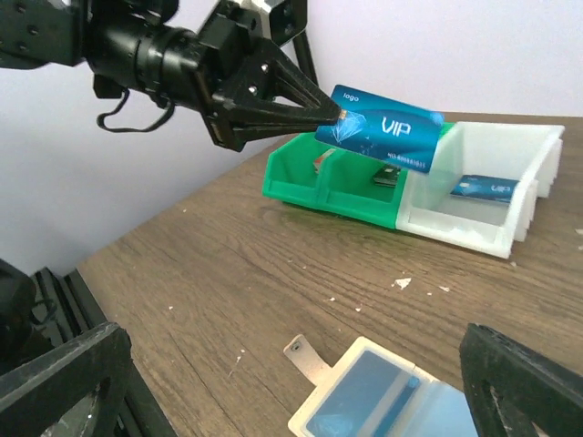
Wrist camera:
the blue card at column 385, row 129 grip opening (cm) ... 4.5
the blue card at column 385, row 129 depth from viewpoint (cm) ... 25.3
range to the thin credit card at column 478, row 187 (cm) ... 46.6
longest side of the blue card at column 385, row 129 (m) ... 0.071
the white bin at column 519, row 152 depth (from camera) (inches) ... 17.3
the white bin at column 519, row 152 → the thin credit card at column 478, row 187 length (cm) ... 6.2
